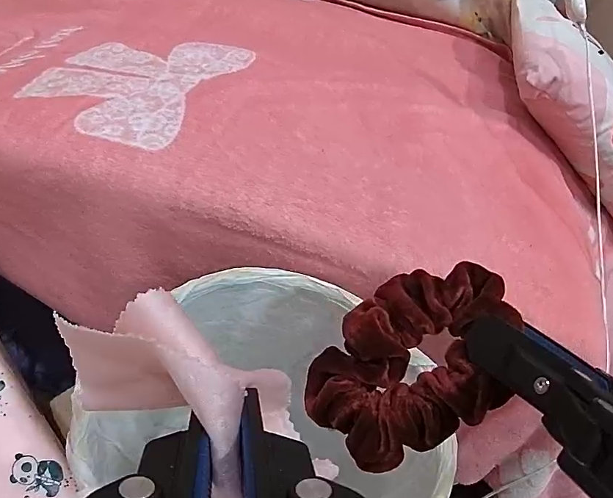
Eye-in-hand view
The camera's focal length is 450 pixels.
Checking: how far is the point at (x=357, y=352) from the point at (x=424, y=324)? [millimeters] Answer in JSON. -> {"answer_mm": 28}
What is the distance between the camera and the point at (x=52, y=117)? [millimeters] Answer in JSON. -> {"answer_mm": 380}
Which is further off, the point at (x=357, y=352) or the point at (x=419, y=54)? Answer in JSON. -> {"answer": "point at (x=419, y=54)"}
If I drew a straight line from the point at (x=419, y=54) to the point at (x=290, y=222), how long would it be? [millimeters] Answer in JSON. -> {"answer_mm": 481}
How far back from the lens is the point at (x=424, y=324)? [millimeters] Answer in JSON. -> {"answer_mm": 144}
